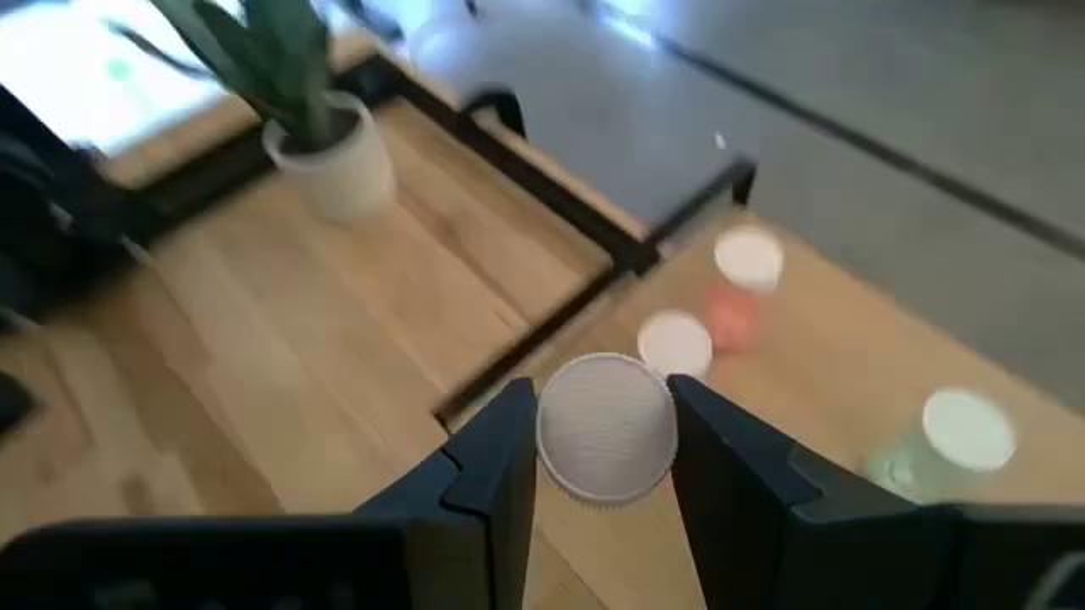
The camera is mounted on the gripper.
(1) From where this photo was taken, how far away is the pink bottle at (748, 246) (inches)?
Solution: approximately 8.5 inches
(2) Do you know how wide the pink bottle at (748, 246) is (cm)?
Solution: approximately 2.2 centimetres
